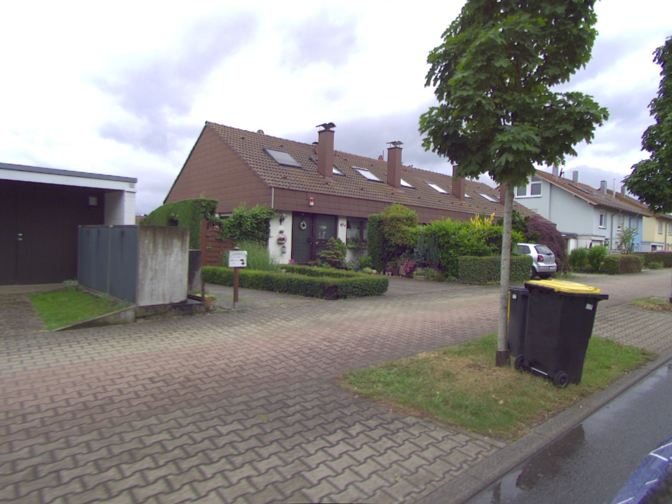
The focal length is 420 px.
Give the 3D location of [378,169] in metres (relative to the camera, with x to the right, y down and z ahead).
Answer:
(2.38, -4.51, 23.53)

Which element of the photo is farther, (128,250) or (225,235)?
(225,235)

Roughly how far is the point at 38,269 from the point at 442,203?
18.0 meters

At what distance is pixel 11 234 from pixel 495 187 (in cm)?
3217

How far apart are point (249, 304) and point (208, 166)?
12087mm

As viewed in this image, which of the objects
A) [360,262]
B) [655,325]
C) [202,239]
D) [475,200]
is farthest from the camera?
[475,200]

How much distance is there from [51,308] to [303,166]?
1251cm

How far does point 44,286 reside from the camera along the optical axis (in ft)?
29.3

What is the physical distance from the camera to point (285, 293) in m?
10.0

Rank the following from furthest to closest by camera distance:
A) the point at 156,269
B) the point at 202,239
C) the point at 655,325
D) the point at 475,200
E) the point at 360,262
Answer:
the point at 475,200, the point at 360,262, the point at 202,239, the point at 655,325, the point at 156,269

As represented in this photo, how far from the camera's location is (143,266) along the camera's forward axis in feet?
21.2

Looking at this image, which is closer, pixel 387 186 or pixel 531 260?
pixel 531 260

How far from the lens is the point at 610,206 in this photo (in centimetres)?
3799

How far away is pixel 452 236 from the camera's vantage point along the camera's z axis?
14612 mm

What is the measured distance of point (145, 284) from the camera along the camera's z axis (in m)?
6.52

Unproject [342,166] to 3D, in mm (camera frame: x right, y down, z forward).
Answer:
(332, -4117, 20844)

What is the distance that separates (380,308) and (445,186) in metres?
19.7

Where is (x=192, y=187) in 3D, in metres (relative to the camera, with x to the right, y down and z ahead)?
(-6.96, -3.04, 20.10)

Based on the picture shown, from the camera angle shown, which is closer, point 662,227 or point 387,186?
point 387,186

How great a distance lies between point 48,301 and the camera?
7.57 meters

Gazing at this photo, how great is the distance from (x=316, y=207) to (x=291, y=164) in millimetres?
2931

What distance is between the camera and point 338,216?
17.1 metres

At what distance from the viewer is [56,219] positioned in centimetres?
946
